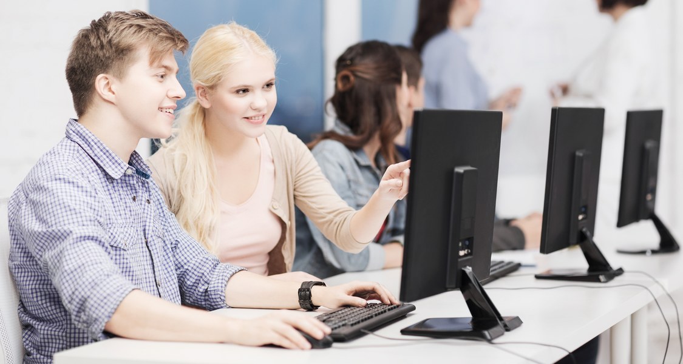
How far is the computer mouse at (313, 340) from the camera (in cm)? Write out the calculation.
Edge pixels: (297, 330), (331, 345)
Real span ≈ 6.5 cm
Span in the image = √((331 − 297)² + (345 − 330)²) = 37 px
Focal length ≈ 1460 px
Depth = focal length × real span / span in the image = 1460 × 6.5 / 37 = 256.5 cm
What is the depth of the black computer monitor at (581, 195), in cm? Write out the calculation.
Edge pixels: (588, 108), (579, 281)
Real span ≈ 37.4 cm
Span in the image = √((588 − 579)² + (281 − 108)²) = 173 px
Depth = focal length × real span / span in the image = 1460 × 37.4 / 173 = 315.6 cm
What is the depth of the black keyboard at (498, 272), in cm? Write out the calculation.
Edge pixels: (480, 281), (521, 264)
Real span ≈ 9.8 cm
Span in the image = √((521 − 480)² + (281 − 264)²) = 44 px
Depth = focal length × real span / span in the image = 1460 × 9.8 / 44 = 325.2 cm
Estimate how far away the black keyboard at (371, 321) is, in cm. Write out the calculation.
Edge pixels: (331, 330), (415, 305)
Real span ≈ 15.9 cm
Span in the image = √((415 − 331)² + (330 − 305)²) = 88 px
Depth = focal length × real span / span in the image = 1460 × 15.9 / 88 = 263.8 cm
